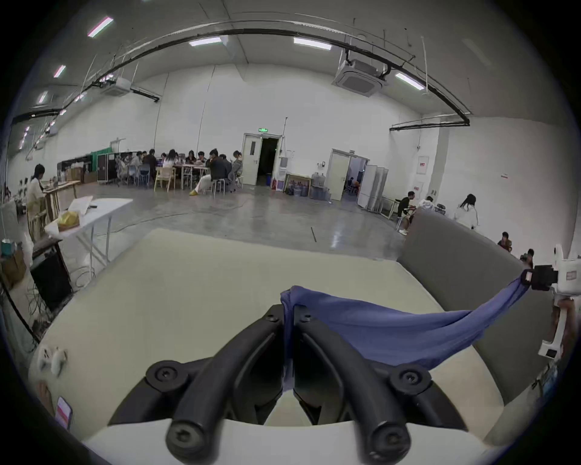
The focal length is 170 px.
Between point column 182, row 348 and point column 418, row 143, the one closer to the camera is point column 182, row 348.
Between point column 255, row 152 and point column 268, row 195, the one closer to the camera is point column 268, row 195.
Measured in 3D, the distance from point column 255, row 152 to point column 349, row 140 is 3.89 m.
The camera is separated from point column 323, row 133 by 6.06 m.
The vector from point column 182, row 348 to point column 244, row 111 has a length of 7.41 m.
